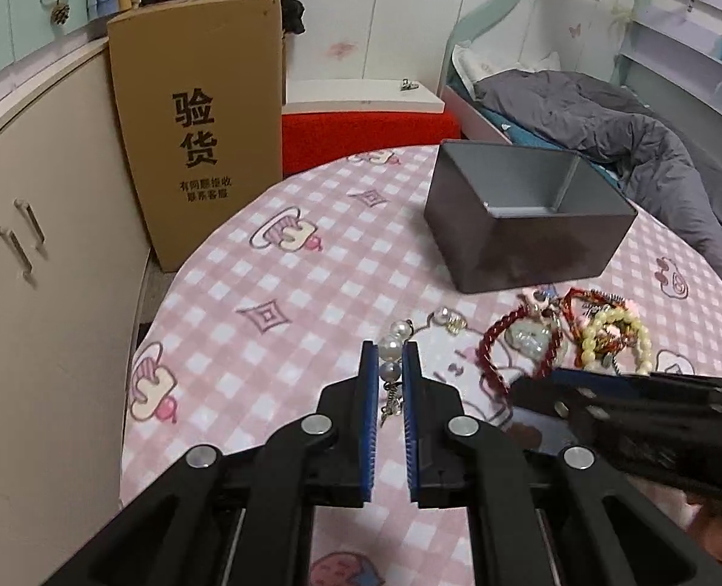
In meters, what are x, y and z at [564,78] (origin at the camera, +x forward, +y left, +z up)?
(1.260, -0.880, 0.928)

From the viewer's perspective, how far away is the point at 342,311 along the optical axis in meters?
0.232

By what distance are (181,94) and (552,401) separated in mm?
959

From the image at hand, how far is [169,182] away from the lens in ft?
3.020

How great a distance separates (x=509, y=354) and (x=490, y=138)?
1276 millimetres

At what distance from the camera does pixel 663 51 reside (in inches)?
46.70

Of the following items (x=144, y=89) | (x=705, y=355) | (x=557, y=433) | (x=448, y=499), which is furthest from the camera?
(x=144, y=89)

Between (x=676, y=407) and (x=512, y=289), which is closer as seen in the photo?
(x=676, y=407)

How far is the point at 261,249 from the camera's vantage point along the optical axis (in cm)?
26.1

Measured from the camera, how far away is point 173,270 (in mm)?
1155

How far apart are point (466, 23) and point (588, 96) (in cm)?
64.1

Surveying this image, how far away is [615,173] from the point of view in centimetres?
104.9

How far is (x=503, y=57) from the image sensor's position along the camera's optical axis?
4.779 ft

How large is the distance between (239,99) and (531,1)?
1504 mm

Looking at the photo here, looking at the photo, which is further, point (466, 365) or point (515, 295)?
point (515, 295)

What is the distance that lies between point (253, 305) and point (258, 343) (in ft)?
0.095

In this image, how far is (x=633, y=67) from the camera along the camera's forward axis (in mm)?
1468

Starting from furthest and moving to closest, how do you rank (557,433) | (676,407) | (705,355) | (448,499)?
(705,355) > (557,433) > (676,407) > (448,499)

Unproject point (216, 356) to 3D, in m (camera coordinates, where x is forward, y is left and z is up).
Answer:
(0.202, 0.083, -0.037)

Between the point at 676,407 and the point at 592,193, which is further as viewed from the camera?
the point at 592,193

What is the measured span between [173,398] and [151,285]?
1.102m

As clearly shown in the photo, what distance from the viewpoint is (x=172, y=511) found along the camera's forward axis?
5.6 centimetres

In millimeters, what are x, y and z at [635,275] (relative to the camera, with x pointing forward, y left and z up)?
(277, -251, 11)
